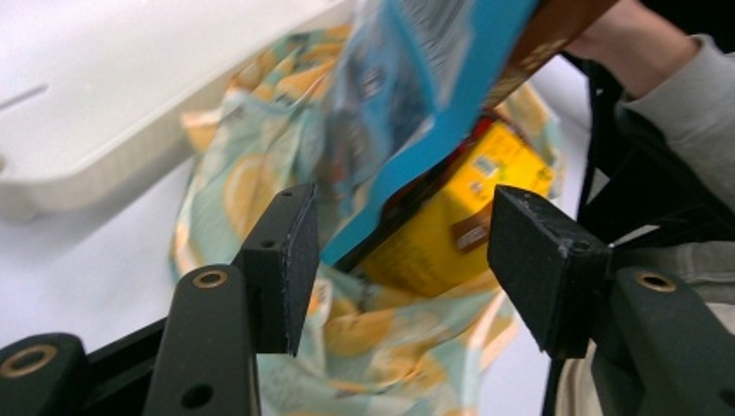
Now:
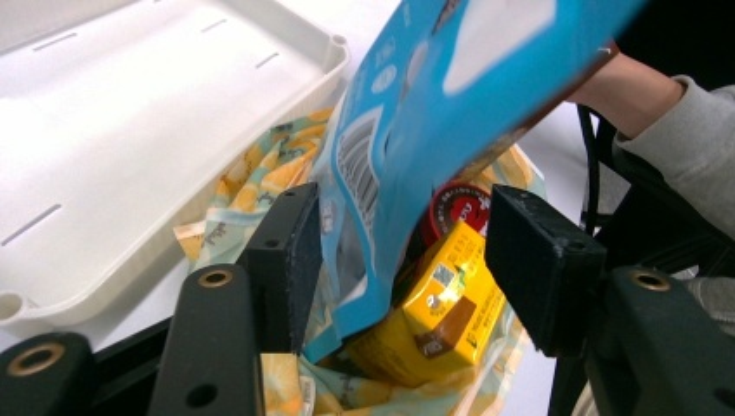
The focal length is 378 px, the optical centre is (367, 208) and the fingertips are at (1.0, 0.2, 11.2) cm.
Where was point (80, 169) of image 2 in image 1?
[70, 52]
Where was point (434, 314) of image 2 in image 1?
[478, 198]
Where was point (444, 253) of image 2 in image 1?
[484, 147]
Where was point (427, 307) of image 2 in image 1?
[469, 192]
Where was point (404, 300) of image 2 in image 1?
[445, 183]
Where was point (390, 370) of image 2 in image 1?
[413, 278]
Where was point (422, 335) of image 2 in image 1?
[461, 222]
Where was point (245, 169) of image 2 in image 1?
[257, 73]
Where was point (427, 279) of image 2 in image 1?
[467, 167]
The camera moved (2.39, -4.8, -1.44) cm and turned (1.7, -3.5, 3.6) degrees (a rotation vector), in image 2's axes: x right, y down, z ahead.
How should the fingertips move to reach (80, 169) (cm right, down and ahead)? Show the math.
Same point in image 1: (70, 52)
Lens distortion: small
With the camera's turn undone = (70, 52) rotated by (-1.7, 3.5, -3.6) degrees = (100, 89)
Parallax in y = 89 - 169 = -80 px
Pixels from centre = 89 - 208 = -119 px
Depth = (focal length * move down - pixels from centre * move ahead) / parallax = (378 * (-4.8) - (-119) * (-1.44)) / (-80) = (-1814.4 - 171.36) / (-80) = -1985.76 / (-80) = 24.8 cm
Right of the camera ~ -19.1 cm
Down from the camera ~ -2.6 cm
Offset = (right, down, depth) - fingertips = (-19.1, -2.6, 24.8) - (1.0, 0.2, 11.2) = (-20.1, -2.8, 13.6) cm
Would closing now pinch that exact spot? no
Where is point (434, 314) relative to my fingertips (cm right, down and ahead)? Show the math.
Same point in image 1: (478, 198)
Lens distortion: small
With the camera's turn undone = (478, 198) rotated by (-1.7, 3.5, -3.6) degrees = (503, 201)
Parallax in y = 201 - 314 = -113 px
Pixels from centre = 201 - 208 = -7 px
Depth = (focal length * move down - pixels from centre * move ahead) / parallax = (378 * (-4.8) - (-7) * (-1.44)) / (-113) = (-1814.4 - 10.08) / (-113) = -1824.48 / (-113) = 16.1 cm
Right of the camera = (x - centre x) * depth / focal length = (434 - 367) * 16.1 / 378 = 2.9 cm
Down from the camera = (y - centre y) * depth / focal length = (314 - 208) * 16.1 / 378 = 4.5 cm
Offset = (right, down, depth) - fingertips = (2.9, 4.5, 16.1) - (1.0, 0.2, 11.2) = (1.9, 4.3, 4.9) cm
Would closing now pinch that exact spot? no
